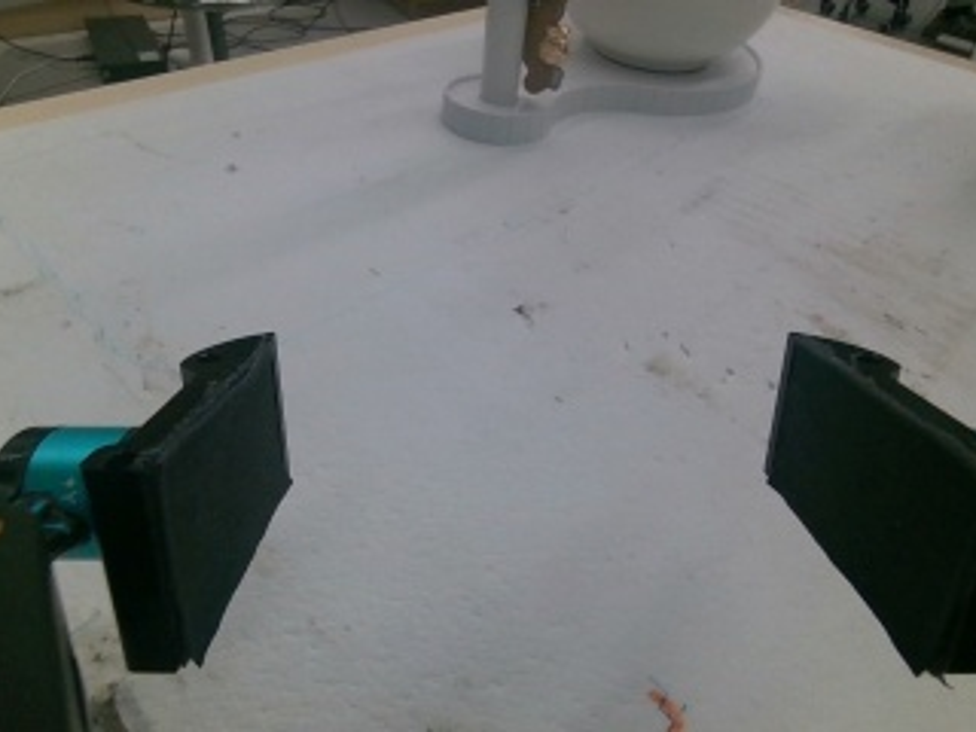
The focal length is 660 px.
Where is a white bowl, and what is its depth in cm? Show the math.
Pixel: (657, 35)
Edge pixels: (584, 35), (751, 35)
Size in pixels = 751 − 584 = 167 px
Real size ≈ 9.4 cm
Distance from the camera = focal length × real size / size in pixels = 660 × 9.4 / 167 = 37.1 cm
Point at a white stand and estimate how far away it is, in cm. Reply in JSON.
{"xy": [495, 114], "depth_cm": 33.0}
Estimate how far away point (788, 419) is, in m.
0.104
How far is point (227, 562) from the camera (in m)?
0.083
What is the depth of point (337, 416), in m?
0.195
